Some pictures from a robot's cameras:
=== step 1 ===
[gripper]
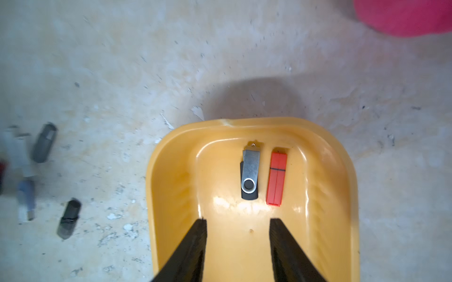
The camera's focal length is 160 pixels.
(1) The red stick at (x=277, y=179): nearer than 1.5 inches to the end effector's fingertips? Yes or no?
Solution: No.
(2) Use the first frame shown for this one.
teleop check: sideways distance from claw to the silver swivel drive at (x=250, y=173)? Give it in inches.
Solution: 0.8 right
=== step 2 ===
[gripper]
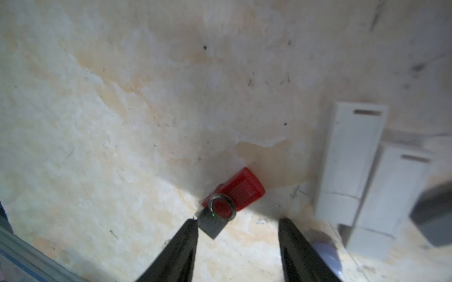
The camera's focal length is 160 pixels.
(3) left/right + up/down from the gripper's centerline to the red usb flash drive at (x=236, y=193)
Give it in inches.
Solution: 0.1 right, then 0.7 up
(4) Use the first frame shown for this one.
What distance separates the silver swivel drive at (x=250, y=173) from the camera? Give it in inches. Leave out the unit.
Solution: 6.7
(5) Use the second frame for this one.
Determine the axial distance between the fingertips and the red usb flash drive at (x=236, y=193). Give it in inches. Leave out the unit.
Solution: 0.3
